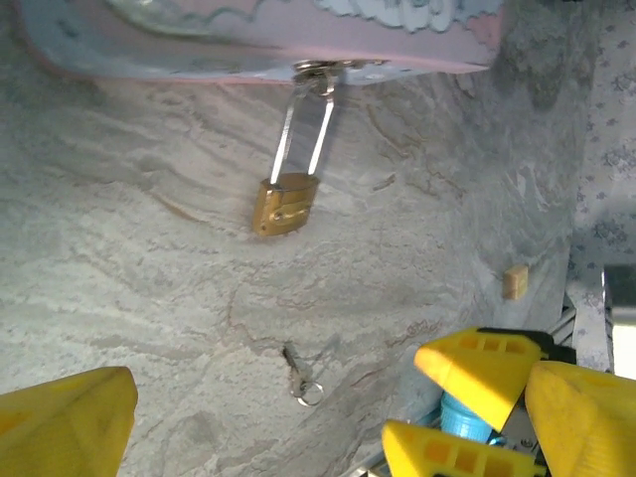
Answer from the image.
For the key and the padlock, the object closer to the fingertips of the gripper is the padlock.
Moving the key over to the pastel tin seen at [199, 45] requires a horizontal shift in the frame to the left.
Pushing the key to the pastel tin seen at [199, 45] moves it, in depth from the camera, closer
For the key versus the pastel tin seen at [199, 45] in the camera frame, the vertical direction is down.
